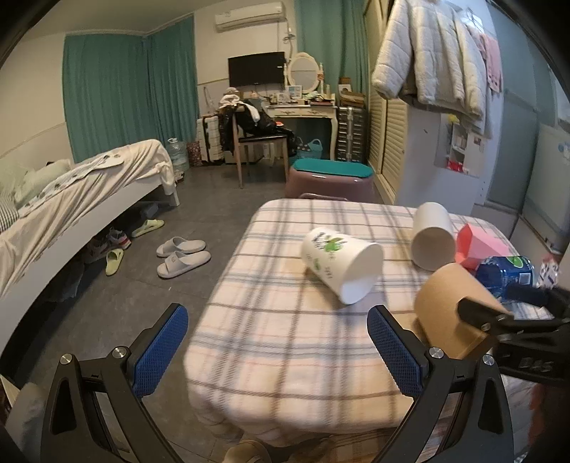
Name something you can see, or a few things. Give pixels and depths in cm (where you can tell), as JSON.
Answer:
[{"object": "plain white cup", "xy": [433, 235], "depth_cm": 23.1}, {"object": "bed", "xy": [71, 199]}]

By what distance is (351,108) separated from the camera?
1.81 m

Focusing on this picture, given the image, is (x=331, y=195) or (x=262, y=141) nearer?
(x=331, y=195)

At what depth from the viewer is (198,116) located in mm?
2648

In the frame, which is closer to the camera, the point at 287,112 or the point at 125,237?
the point at 125,237

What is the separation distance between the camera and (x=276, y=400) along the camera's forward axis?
5.83 inches

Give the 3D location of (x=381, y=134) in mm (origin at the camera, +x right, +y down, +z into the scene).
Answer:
(949, -994, 1654)

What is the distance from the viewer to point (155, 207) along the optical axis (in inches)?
62.87

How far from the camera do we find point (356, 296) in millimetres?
225

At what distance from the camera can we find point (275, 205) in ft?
1.41

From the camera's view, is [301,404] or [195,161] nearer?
[301,404]

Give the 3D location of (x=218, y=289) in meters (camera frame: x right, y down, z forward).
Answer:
(-0.071, 0.056, 0.257)

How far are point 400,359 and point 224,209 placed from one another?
5.236 feet

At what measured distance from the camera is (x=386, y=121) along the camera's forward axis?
1510mm

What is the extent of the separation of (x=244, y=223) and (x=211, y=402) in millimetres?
1280

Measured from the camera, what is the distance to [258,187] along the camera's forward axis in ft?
6.21

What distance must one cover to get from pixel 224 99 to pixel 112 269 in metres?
1.54

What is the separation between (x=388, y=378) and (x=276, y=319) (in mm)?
128
